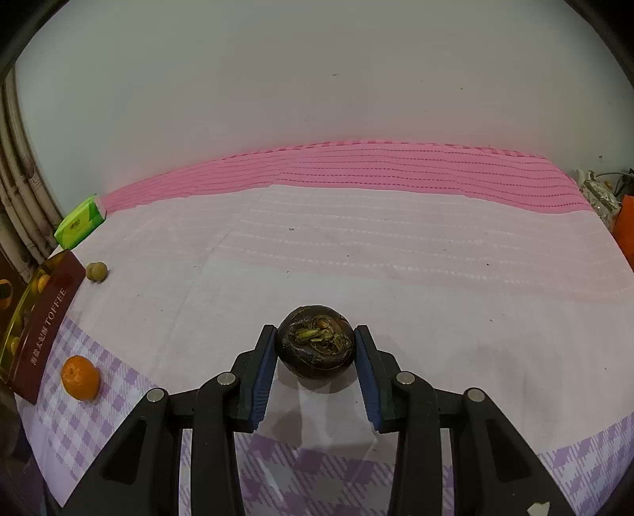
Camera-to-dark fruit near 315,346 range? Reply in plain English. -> Looks like 4.0 inches.
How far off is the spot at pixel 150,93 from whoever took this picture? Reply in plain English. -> Its depth is about 12.8 inches.
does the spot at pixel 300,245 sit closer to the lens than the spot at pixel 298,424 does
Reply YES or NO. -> NO
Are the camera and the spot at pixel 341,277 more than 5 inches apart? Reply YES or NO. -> YES
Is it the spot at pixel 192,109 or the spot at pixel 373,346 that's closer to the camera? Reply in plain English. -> That's the spot at pixel 373,346.
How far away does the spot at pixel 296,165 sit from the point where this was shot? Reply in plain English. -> The spot at pixel 296,165 sits about 12.8 inches away.
